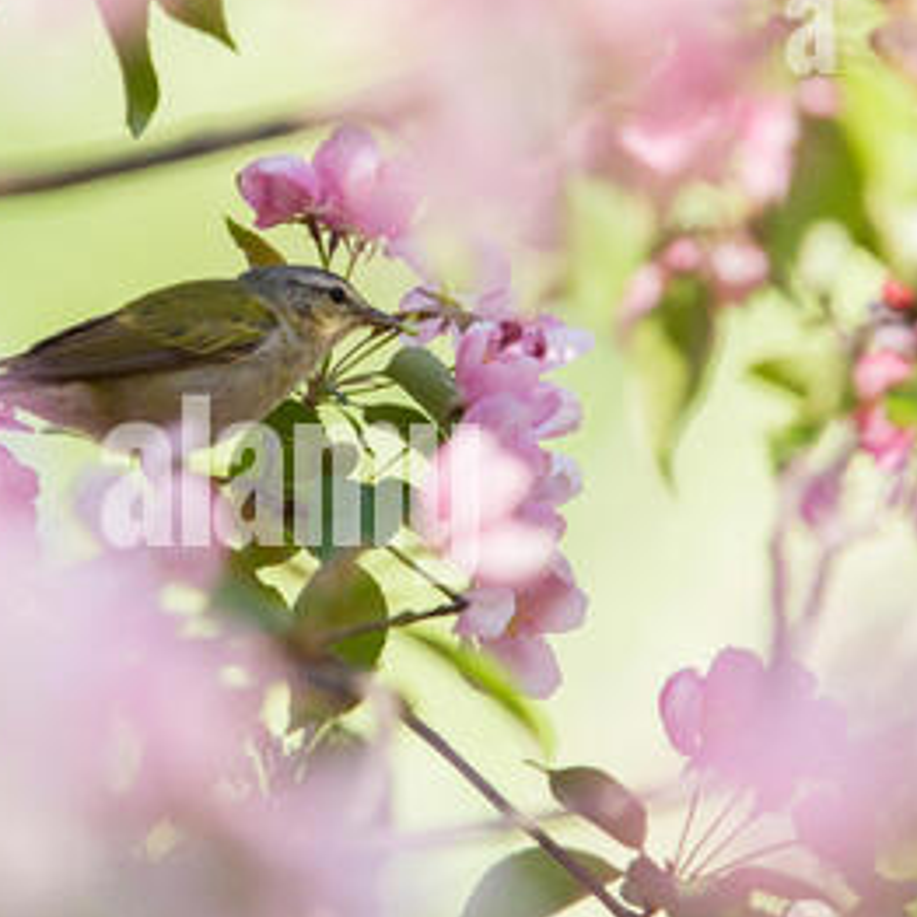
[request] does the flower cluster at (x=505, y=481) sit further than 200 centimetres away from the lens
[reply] no
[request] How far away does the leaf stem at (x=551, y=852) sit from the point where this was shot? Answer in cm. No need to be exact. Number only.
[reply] 82
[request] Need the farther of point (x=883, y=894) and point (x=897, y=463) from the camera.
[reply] point (x=897, y=463)
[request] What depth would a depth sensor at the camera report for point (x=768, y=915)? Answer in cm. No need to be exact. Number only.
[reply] 85
